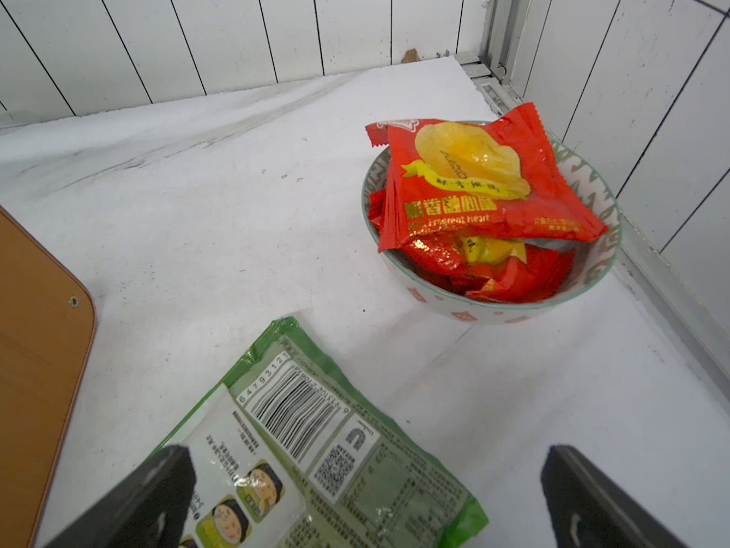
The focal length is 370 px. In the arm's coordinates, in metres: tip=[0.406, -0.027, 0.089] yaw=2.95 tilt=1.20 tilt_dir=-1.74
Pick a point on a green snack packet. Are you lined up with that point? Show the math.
Green snack packet: at (328, 451)
Going straight down, the gripper lands at: (377, 512)
Offset right in the picture ≈ -0.020 m
Offset up in the picture ≈ 0.020 m
Picture right, in the arm's axes = (cos(yaw), sin(yaw)) = (cos(2.95), sin(2.95)) = (-0.982, 0.190)
Picture up, in the arm's axes = (-sin(yaw), cos(yaw)) = (-0.190, -0.982)
Move = offset right × picture right + offset up × picture up = -0.020 × (-0.982, 0.190) + 0.020 × (-0.190, -0.982) = (0.016, -0.023) m
Goal = tip + move = (0.406, -0.027) + (0.016, -0.023) = (0.422, -0.050) m
Distance to move = √(0.016² + (-0.023)²) = 0.028 m
Lined up (within 0.02 m)? 0.028 ≥ 0.02, so no
